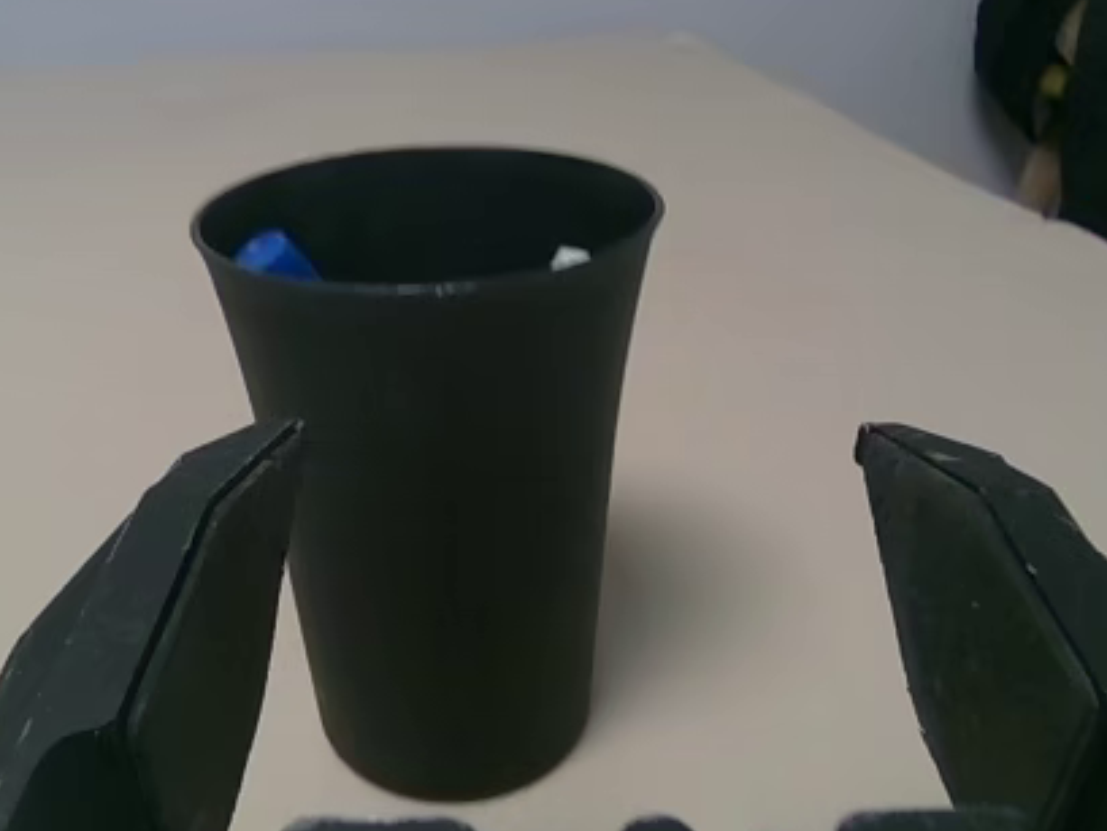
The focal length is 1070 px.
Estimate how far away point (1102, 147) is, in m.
1.259
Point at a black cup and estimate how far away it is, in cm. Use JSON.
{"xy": [450, 369], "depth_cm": 16.5}
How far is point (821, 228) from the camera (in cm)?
52.4
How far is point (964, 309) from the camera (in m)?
0.429
